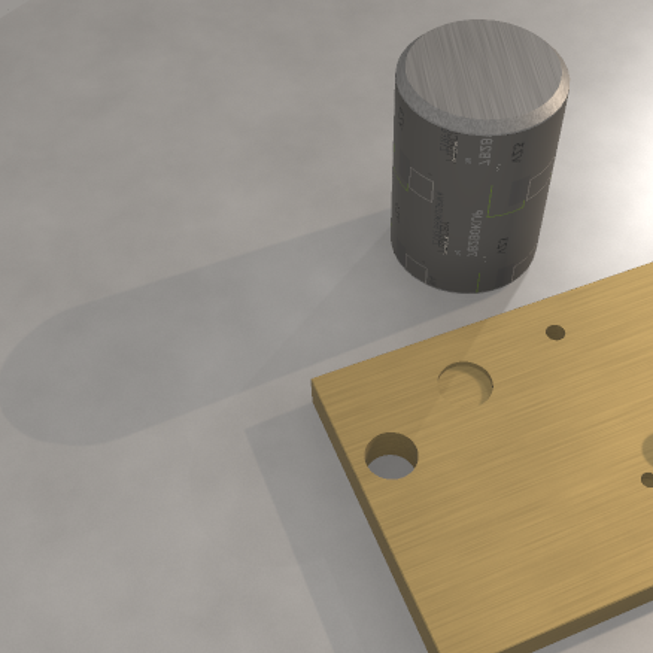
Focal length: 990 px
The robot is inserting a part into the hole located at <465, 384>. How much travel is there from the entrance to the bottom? 0.3 cm
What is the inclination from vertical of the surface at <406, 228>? 0°
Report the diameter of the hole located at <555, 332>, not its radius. 0.9 cm
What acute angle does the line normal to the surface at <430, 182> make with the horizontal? 0°
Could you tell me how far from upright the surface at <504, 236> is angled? 0°
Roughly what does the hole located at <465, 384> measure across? 2.4 cm
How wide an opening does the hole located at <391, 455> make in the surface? 2.3 cm
